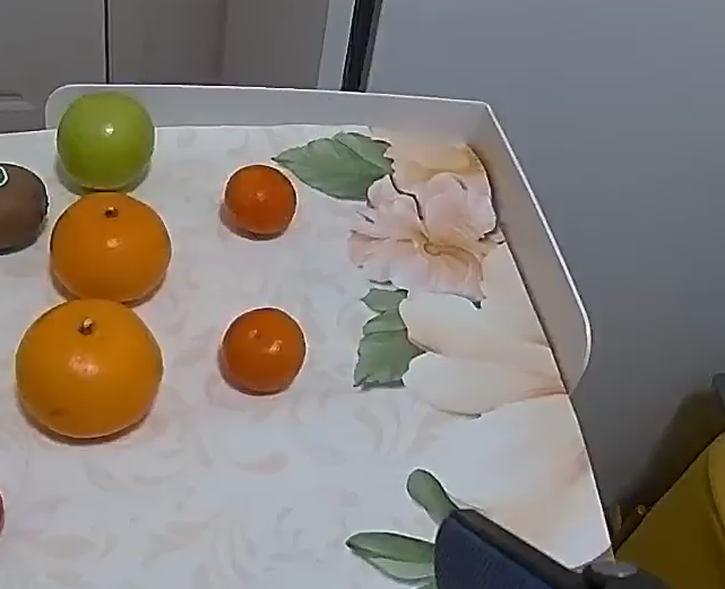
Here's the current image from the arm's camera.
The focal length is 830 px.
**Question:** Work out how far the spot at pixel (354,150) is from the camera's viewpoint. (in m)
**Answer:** 0.513 metres

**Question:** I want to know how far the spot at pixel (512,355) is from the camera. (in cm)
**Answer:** 42.9 centimetres

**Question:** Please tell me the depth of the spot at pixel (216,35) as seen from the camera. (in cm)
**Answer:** 140.8 centimetres

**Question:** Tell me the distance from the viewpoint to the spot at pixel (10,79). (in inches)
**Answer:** 54.4 inches

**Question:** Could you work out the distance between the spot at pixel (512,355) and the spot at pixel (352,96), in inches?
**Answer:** 7.4 inches

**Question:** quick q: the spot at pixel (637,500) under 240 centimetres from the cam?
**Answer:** yep

